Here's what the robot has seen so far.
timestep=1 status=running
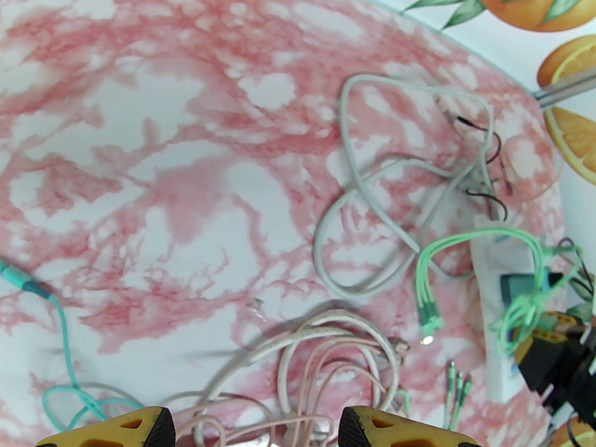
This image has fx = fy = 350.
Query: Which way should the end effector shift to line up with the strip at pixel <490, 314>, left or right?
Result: right
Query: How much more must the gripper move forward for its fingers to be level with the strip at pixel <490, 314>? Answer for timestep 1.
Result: 5.8 inches
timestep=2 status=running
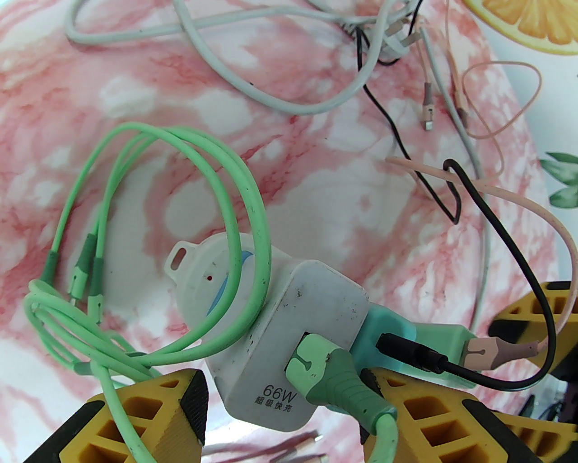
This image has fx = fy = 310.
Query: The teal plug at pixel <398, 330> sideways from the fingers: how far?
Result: right 1.8 inches
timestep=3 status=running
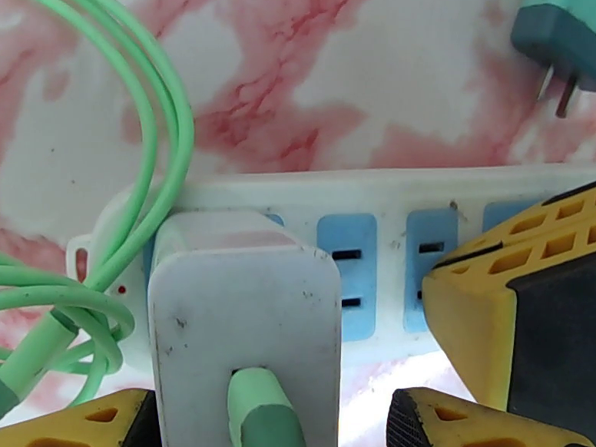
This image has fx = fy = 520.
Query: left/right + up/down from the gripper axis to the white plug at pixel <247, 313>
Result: right 0.0 inches and up 0.9 inches
